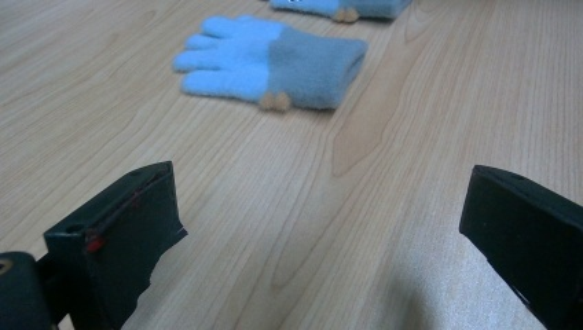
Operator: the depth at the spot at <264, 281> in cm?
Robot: Roughly 11.9 cm.
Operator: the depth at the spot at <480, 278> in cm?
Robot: Roughly 11.3 cm.
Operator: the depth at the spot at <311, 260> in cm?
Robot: Roughly 12.2 cm.
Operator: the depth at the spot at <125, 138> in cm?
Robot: Roughly 17.4 cm.
